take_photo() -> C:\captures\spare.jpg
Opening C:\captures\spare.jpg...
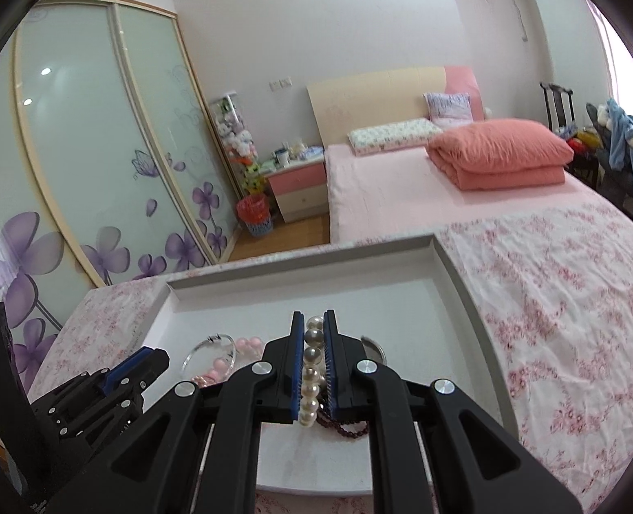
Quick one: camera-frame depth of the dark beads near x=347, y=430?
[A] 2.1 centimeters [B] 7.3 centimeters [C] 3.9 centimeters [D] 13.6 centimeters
[D] 13.6 centimeters
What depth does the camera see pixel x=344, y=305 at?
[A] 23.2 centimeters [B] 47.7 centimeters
[A] 23.2 centimeters
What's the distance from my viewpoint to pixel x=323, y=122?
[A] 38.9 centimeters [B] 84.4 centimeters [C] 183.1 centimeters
[C] 183.1 centimeters
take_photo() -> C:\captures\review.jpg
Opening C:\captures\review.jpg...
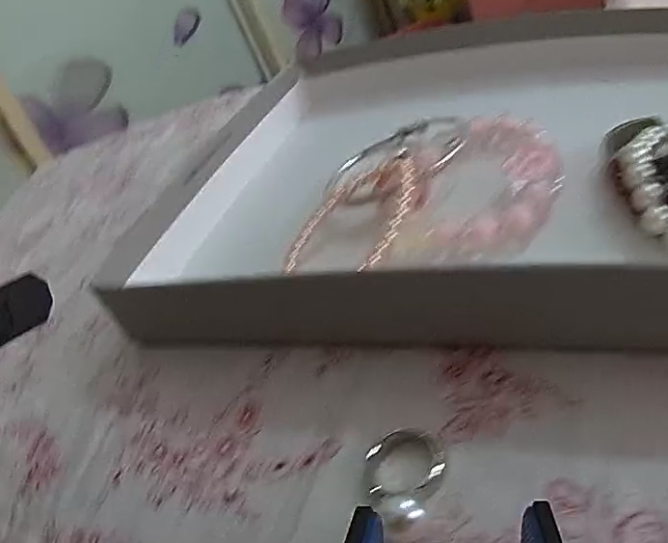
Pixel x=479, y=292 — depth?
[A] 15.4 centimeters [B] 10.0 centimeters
[A] 15.4 centimeters
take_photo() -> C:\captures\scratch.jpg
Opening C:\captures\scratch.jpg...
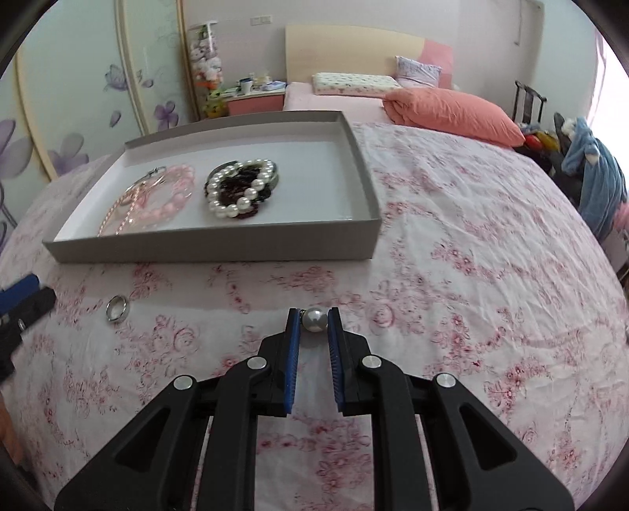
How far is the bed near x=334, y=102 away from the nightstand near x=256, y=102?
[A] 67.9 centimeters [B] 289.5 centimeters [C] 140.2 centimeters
[A] 67.9 centimeters
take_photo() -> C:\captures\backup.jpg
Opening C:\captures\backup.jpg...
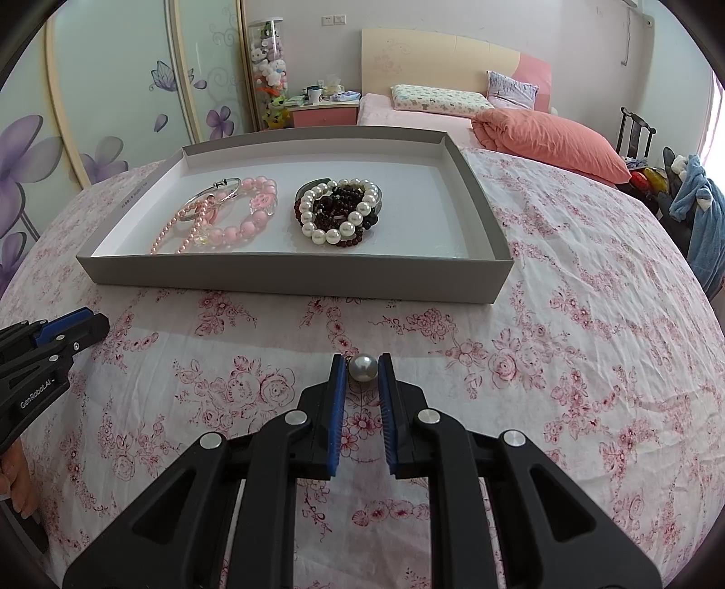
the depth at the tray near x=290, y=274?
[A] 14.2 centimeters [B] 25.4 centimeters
[A] 14.2 centimeters
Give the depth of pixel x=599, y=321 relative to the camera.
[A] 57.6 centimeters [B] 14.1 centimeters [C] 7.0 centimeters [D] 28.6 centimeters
[B] 14.1 centimeters
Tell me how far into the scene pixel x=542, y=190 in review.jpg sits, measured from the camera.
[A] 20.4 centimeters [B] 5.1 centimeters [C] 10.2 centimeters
[A] 20.4 centimeters
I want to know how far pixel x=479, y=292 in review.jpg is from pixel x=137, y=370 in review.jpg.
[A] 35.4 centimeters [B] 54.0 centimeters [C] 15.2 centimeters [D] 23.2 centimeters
[C] 15.2 centimeters
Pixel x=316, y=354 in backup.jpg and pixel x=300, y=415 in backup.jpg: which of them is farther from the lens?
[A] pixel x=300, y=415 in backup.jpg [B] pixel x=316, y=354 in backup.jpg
[B] pixel x=316, y=354 in backup.jpg
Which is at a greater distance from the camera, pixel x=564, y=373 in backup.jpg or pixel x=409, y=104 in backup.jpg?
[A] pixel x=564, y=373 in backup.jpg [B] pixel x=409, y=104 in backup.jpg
[B] pixel x=409, y=104 in backup.jpg
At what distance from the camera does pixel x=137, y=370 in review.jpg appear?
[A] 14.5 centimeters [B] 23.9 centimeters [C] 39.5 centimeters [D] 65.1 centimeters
[B] 23.9 centimeters
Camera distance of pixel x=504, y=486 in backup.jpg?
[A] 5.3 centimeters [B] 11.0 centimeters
[A] 5.3 centimeters
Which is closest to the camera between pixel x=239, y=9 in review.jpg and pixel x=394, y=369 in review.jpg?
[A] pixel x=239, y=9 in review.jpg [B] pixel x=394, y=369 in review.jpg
[B] pixel x=394, y=369 in review.jpg
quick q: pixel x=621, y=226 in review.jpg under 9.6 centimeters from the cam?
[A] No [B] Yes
[A] No
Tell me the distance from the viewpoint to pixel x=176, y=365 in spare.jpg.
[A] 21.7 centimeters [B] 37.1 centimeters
[A] 21.7 centimeters
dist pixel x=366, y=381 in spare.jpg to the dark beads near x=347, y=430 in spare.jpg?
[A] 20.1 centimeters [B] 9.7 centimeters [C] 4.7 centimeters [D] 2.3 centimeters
[B] 9.7 centimeters
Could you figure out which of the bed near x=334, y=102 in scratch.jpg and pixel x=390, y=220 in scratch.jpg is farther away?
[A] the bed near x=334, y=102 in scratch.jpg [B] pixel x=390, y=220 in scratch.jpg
[A] the bed near x=334, y=102 in scratch.jpg
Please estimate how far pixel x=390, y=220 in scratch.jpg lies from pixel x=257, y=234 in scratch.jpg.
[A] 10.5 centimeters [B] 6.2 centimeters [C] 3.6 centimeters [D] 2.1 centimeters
[A] 10.5 centimeters
